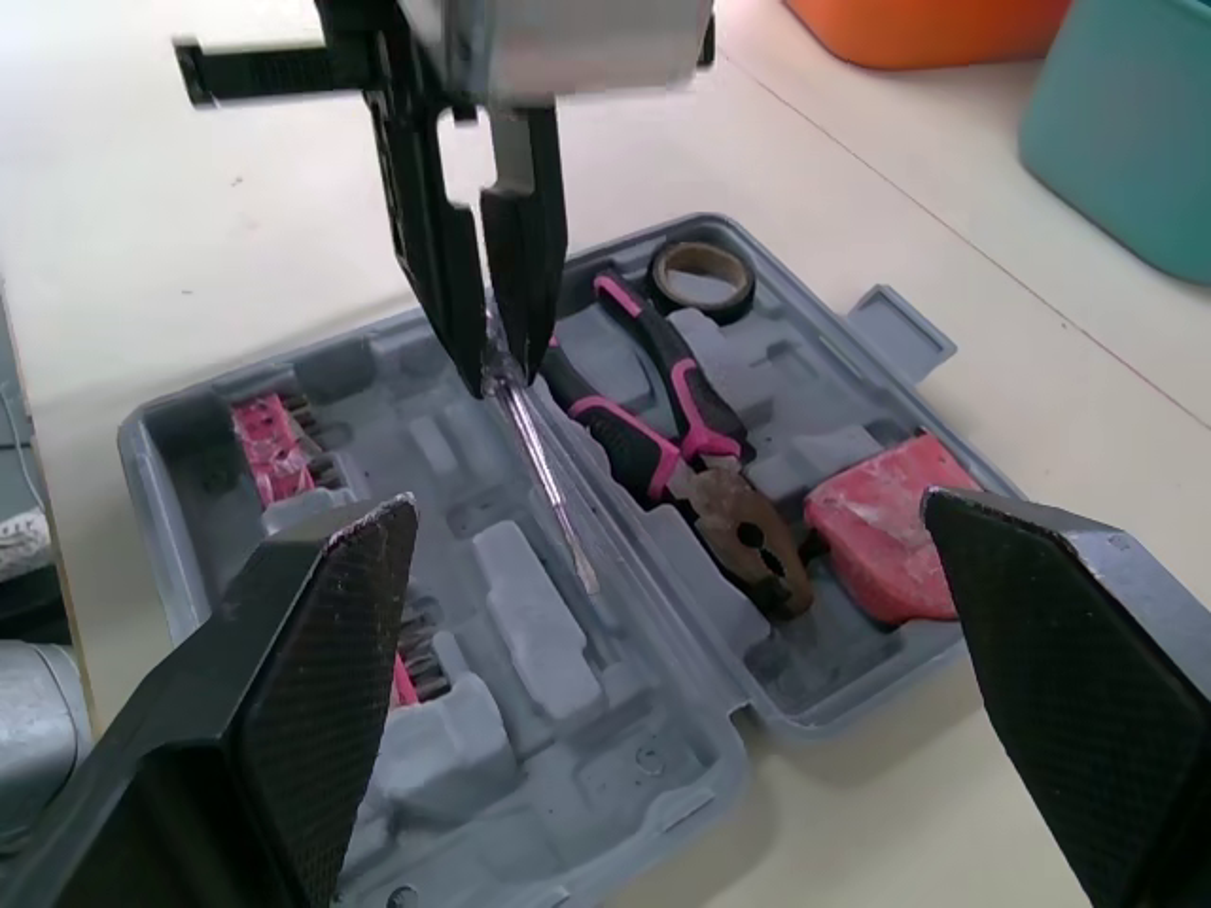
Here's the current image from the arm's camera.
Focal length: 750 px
Question: For grasp planning: is the width of the tape roll at (708,279) more than 8cm? Answer yes or no.
Answer: No.

Question: versus the tool case at (578,751), is the tape roll at (708,279) farther or closer in camera depth?
Answer: Farther.

Question: Assuming the tape roll at (708,279) stays put, should the tool case at (578,751) be carried down or up in the picture to reach it?
Answer: Up.

